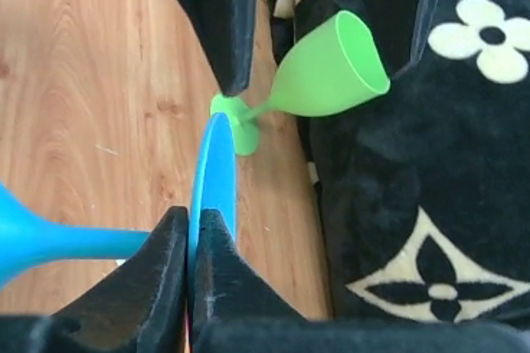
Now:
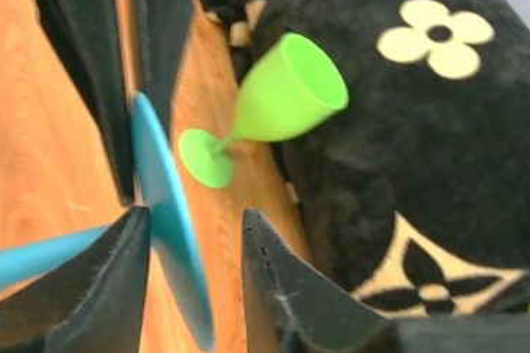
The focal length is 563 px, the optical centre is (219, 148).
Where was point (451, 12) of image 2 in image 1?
[507, 16]
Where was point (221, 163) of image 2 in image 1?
[248, 131]
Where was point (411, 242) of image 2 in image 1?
[428, 239]
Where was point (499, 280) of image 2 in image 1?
[509, 290]
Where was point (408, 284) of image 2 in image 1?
[418, 280]
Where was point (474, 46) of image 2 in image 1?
[525, 54]
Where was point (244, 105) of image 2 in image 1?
[283, 77]
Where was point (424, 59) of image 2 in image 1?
[472, 59]
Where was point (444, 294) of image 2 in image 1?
[452, 295]
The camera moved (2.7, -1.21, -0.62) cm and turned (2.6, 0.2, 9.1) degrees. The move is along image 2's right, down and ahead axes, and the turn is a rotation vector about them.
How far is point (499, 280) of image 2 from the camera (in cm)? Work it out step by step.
Match in image 1: (509, 290)
Lens distortion: small
Without the rotation = (509, 290) rotated by (-2.6, -0.2, -9.1) degrees = (531, 269)
Shift in x = 531 − 499 = 32 px
Pixels from centre = 531 − 219 = 312 px
Depth = (focal length × move right − pixels from centre × move ahead) / shift = (563 × 2.7 − 312 × (-0.62)) / 32 = (1520.1 − (-193.44)) / 32 = 1713.54 / 32 = 53.5 cm
